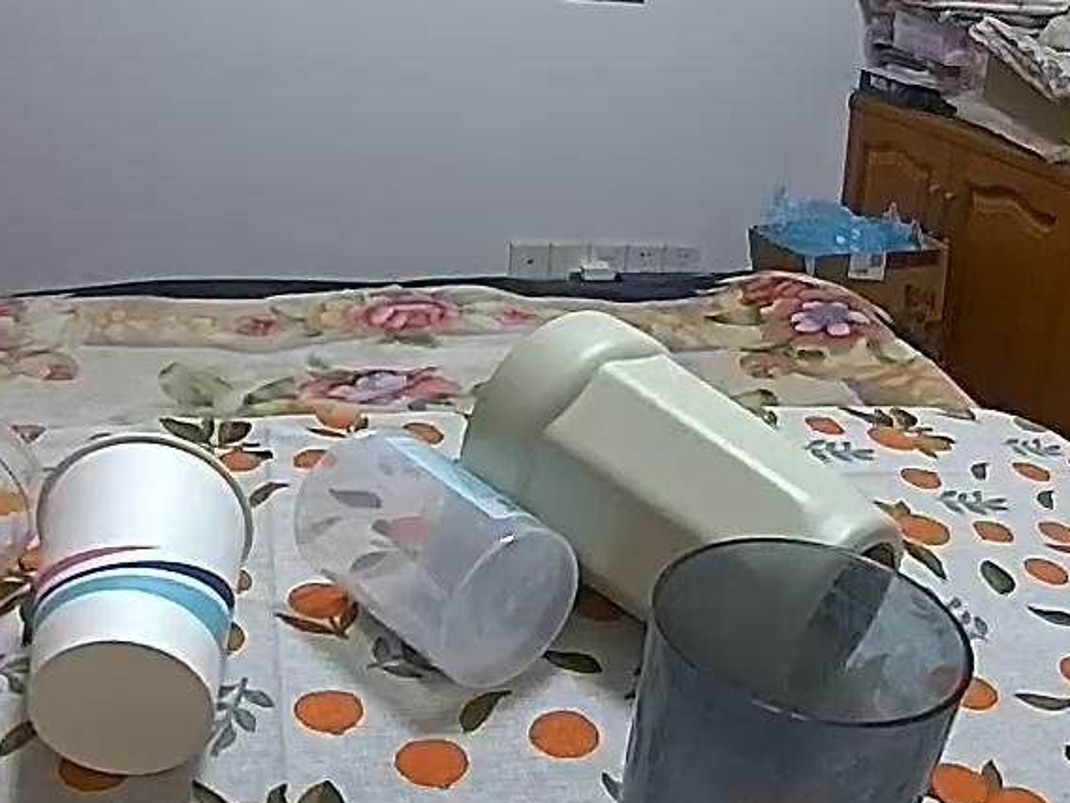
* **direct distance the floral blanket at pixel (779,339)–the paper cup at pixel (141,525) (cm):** 126.3
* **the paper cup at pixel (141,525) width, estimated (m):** 0.056
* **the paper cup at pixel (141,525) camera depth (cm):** 32.3
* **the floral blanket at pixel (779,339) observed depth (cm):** 141.5
